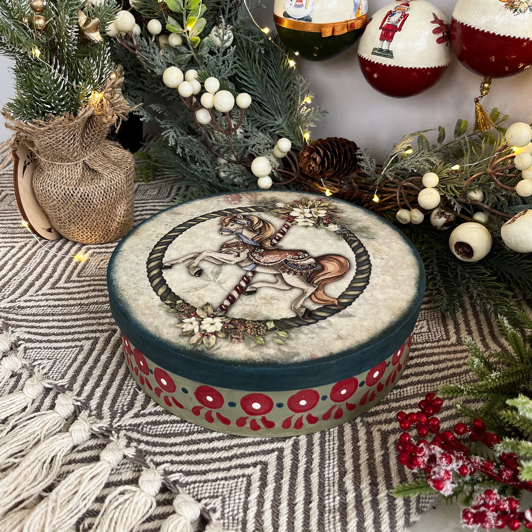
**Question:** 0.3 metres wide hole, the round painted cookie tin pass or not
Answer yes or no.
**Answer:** yes

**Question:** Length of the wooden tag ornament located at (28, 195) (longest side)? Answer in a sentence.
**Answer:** That's around 0.084 metres.

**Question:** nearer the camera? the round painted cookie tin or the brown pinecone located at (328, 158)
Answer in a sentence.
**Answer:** The round painted cookie tin is in front.

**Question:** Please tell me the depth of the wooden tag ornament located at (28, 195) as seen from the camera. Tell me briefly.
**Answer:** Roughly 0.691 metres.

